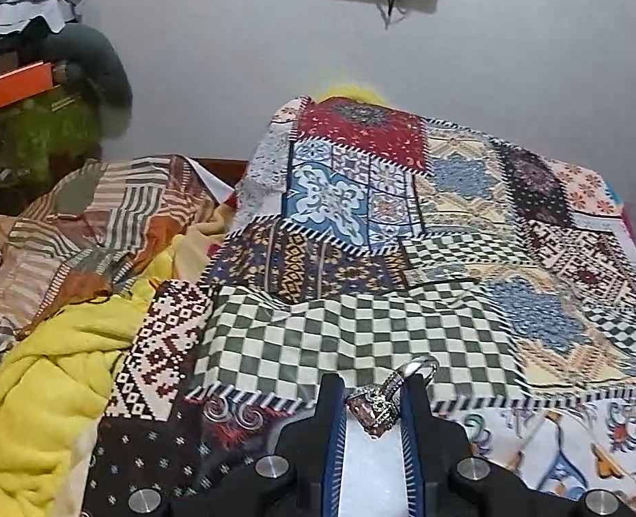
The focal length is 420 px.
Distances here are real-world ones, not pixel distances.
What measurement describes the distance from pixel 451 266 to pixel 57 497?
0.47 metres

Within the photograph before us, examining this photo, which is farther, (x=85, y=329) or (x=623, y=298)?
(x=623, y=298)

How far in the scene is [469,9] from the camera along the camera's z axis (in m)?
1.17

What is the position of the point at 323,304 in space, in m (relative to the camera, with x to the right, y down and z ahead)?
(0.004, 0.039, 0.358)

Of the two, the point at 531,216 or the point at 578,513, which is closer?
the point at 578,513

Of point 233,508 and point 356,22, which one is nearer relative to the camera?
point 233,508

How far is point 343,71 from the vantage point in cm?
136.4

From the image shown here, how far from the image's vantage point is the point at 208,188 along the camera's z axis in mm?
937

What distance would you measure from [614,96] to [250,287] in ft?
5.15

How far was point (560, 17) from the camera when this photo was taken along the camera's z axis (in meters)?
1.12

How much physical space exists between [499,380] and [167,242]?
0.70 metres

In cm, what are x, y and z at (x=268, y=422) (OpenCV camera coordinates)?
(-3.7, 11.3, 27.5)

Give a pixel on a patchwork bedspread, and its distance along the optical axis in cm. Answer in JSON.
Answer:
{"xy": [477, 279], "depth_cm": 43.6}

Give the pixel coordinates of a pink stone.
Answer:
(377,407)

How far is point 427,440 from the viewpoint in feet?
0.28

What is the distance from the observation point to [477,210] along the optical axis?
637 mm

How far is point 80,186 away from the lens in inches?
36.08

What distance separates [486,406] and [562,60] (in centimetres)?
146.0

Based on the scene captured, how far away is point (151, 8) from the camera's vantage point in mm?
1260
